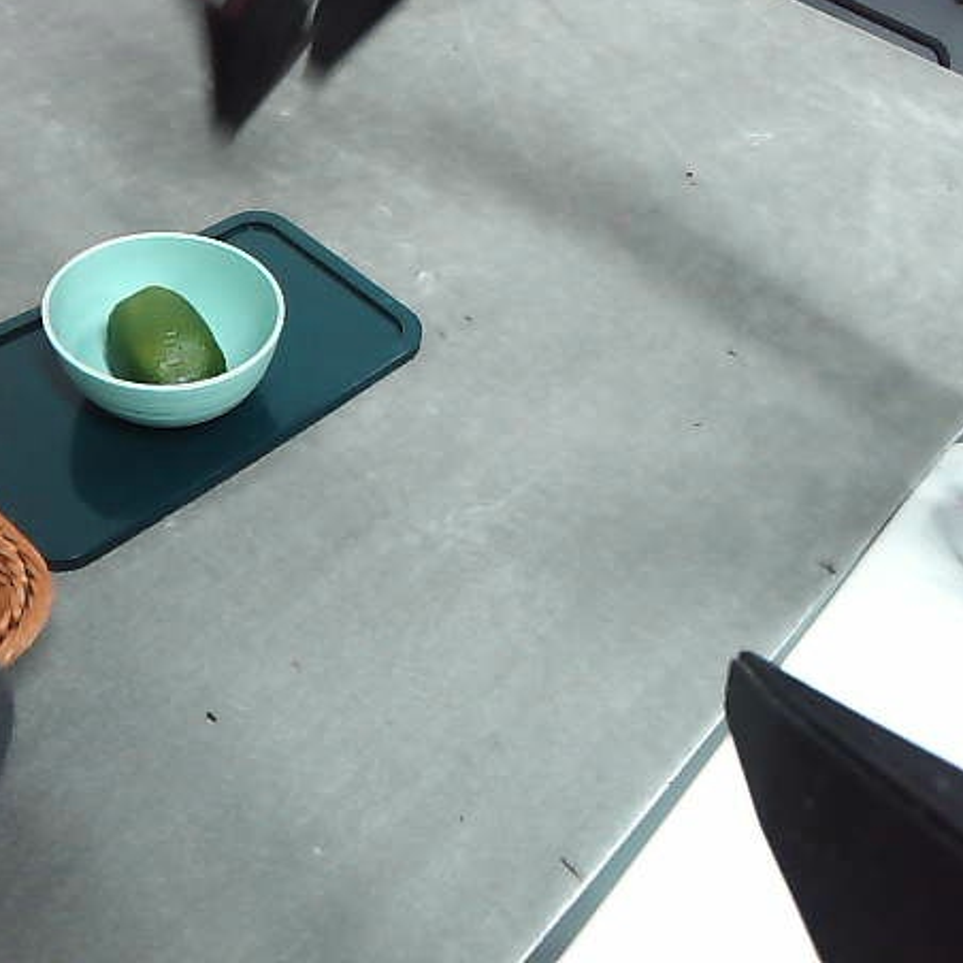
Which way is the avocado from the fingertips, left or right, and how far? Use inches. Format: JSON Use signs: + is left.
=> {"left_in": 4.3}
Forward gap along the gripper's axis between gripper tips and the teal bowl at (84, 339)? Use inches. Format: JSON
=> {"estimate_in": 15.8}
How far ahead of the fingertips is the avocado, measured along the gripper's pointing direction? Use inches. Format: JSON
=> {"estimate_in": 15.1}
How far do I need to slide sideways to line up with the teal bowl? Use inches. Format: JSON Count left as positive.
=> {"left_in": 6.1}
